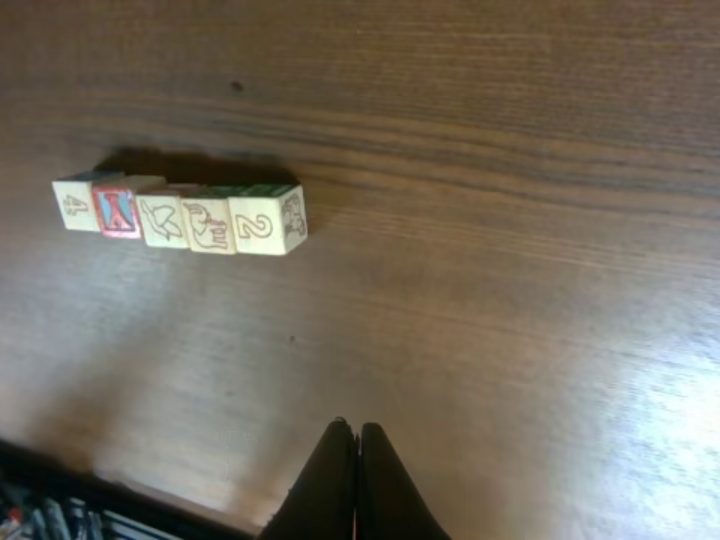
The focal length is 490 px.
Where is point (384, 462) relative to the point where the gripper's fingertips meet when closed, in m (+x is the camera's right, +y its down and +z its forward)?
(0.005, -0.005, -0.020)

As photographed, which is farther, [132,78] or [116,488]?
[116,488]

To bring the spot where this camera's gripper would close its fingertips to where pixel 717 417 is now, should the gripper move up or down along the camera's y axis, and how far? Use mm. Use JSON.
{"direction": "down", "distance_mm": 38}

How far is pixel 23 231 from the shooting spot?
13.94 inches

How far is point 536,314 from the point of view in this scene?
0.249m

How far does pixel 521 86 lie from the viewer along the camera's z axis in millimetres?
210

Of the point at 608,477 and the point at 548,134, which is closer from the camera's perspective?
the point at 548,134

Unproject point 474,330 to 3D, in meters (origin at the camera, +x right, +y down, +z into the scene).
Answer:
(0.062, 0.033, 0.264)

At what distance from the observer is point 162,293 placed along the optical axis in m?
0.332

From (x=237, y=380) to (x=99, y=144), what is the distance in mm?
178

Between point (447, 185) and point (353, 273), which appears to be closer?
point (447, 185)

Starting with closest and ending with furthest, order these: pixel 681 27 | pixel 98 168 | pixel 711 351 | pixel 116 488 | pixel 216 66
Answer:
pixel 681 27 → pixel 711 351 → pixel 216 66 → pixel 98 168 → pixel 116 488

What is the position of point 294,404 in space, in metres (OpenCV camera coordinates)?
(-0.045, 0.091, 0.331)

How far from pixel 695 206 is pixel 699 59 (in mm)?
59

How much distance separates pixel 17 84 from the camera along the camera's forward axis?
302 mm

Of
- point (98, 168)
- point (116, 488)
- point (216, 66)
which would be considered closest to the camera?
point (216, 66)

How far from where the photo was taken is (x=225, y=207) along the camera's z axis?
249 millimetres

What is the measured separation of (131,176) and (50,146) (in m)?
0.068

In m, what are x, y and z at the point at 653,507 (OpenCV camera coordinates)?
(0.162, 0.132, 0.270)

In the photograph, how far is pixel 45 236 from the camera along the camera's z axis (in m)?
0.348

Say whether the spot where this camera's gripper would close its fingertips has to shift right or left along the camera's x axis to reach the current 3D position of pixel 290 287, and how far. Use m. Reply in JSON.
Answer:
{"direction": "left", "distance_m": 0.040}

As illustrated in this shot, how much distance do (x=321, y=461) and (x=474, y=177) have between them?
7.22 inches

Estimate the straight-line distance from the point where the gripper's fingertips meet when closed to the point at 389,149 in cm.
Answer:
17.4

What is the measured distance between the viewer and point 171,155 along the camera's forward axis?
284 mm

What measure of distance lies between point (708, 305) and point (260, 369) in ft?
0.838

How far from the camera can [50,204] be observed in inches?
13.16

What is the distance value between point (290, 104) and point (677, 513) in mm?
303
